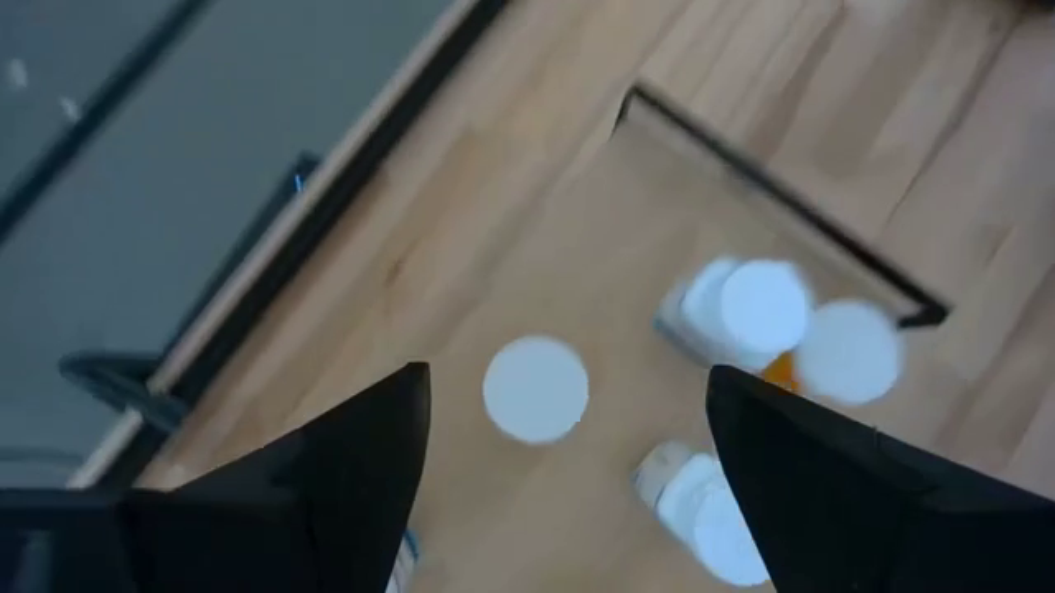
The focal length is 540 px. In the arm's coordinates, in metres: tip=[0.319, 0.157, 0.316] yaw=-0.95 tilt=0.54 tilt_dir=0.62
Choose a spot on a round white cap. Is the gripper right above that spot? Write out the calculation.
Round white cap: pixel (536, 381)
Spot straight below the gripper: (555, 398)
Error right in the picture ≈ -0.008 m
Error up in the picture ≈ 0.007 m
Picture right, in the arm's axes = (cos(yaw), sin(yaw)) = (cos(-0.95), sin(-0.95)) = (0.582, -0.813)
Picture up, in the arm's axes = (-sin(yaw), cos(yaw)) = (0.813, 0.582)
Move = error right × picture right + error up × picture up = -0.008 × (0.582, -0.813) + 0.007 × (0.813, 0.582) = (0.001, 0.011) m
Goal = tip + move = (0.319, 0.157) + (0.001, 0.011) = (0.320, 0.168) m
Distance to move = √(0.001² + 0.011²) = 0.011 m
Lined up (within 0.02 m)? 0.011 < 0.02, so yes
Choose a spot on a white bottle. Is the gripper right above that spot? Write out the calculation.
White bottle: pixel (679, 478)
Spot straight below the gripper: (555, 398)
Error right in the picture ≈ 0.054 m
Error up in the picture ≈ -0.034 m
Picture right, in the arm's axes = (cos(yaw), sin(yaw)) = (cos(-0.95), sin(-0.95)) = (0.582, -0.813)
Picture up, in the arm's axes = (-sin(yaw), cos(yaw)) = (0.813, 0.582)
Move = error right × picture right + error up × picture up = 0.054 × (0.582, -0.813) + (-0.034) × (0.813, 0.582) = (0.004, -0.064) m
Goal = tip + move = (0.319, 0.157) + (0.004, -0.064) = (0.323, 0.093) m
Distance to move = √(0.004² + (-0.064)²) = 0.064 m
Lined up (within 0.02 m)? 0.064 ≥ 0.02, so no
